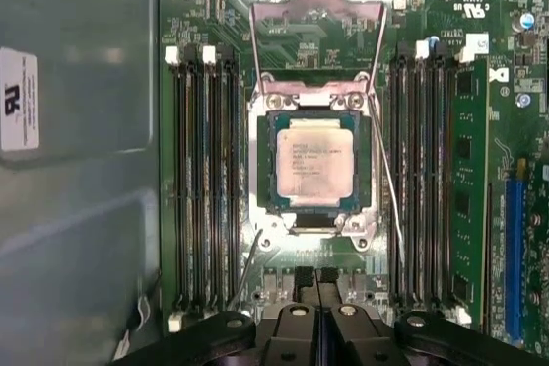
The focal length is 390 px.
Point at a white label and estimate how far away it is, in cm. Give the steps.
Location: (17, 65)
Edge pixels: (19, 51), (19, 149)
Size in pixels = 149 - 51 = 98 px
True size ≈ 3.0 cm
Depth = focal length × true size / size in pixels = 390 × 3.0 / 98 = 11.9 cm
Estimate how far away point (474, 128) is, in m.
0.200
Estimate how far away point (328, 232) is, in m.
0.225
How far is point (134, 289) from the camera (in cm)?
20.7
